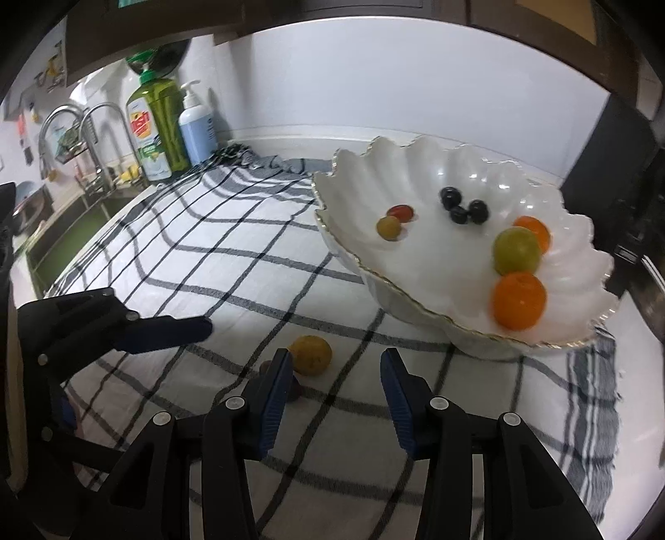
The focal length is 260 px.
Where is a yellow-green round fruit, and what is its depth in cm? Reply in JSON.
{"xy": [311, 355], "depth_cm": 15.1}
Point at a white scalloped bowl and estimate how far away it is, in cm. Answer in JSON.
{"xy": [420, 166], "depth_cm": 27.4}
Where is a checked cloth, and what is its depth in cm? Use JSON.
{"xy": [233, 266], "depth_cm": 23.1}
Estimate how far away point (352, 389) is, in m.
0.152
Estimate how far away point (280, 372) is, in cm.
9.9
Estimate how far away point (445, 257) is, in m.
0.219
